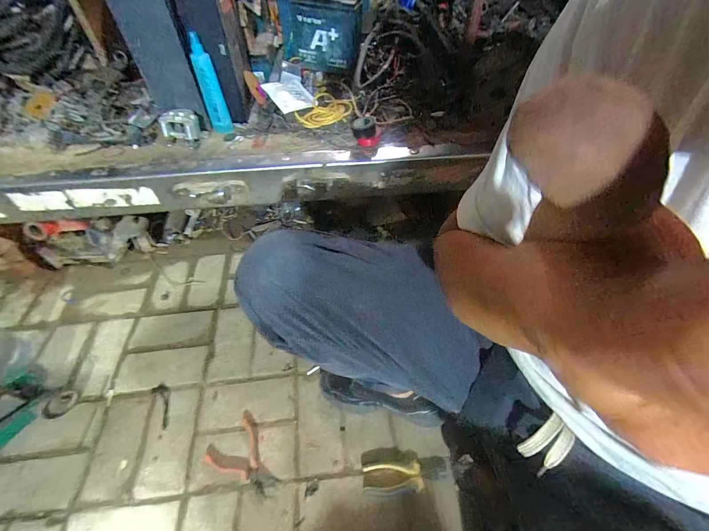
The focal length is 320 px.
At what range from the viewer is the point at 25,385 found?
0.645 meters

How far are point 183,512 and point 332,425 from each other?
29.2 centimetres

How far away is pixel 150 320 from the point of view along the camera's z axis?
2.582ft

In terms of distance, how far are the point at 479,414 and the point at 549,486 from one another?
92 mm

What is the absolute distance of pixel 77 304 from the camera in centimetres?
81.1

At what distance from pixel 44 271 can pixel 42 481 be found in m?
0.554

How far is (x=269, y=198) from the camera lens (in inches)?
29.98

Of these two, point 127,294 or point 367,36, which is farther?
point 367,36

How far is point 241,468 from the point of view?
1.936 feet

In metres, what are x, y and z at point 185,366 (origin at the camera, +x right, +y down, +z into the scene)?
(-0.384, 0.230, 0.718)

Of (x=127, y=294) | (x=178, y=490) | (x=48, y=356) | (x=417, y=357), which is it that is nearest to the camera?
(x=417, y=357)

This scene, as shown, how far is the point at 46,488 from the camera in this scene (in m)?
0.576

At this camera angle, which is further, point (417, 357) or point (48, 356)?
point (48, 356)

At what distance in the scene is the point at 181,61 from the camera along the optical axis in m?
0.662

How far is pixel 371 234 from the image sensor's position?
0.988 m

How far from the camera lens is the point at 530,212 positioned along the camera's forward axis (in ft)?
0.767

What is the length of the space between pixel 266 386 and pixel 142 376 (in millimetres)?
279

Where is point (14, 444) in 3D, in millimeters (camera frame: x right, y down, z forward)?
(-668, 351, 622)

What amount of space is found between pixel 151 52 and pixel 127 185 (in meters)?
0.275

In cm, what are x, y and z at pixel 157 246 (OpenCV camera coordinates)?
(-58.1, -5.6, 93.2)

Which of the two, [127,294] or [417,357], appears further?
[127,294]

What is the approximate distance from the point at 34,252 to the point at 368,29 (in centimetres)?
117.8

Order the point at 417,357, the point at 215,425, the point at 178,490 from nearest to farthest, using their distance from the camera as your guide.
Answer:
the point at 417,357, the point at 178,490, the point at 215,425
